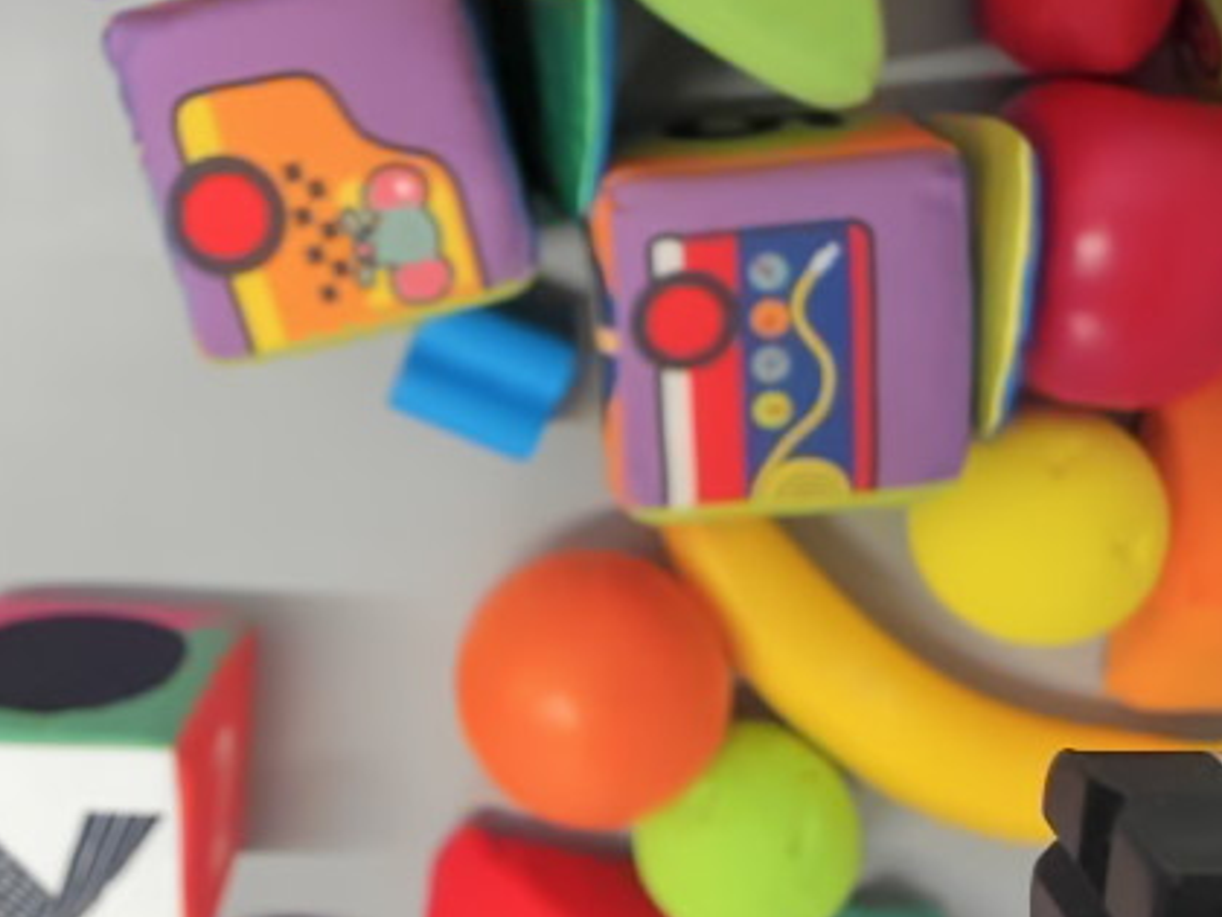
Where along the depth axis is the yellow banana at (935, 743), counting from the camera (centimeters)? About 39.7 cm from the camera.
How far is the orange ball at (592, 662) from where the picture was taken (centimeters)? It's 36.3 cm away.
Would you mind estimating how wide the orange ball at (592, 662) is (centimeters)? Somewhere near 6.9 cm.
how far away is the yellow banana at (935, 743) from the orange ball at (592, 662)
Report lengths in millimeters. 104 mm
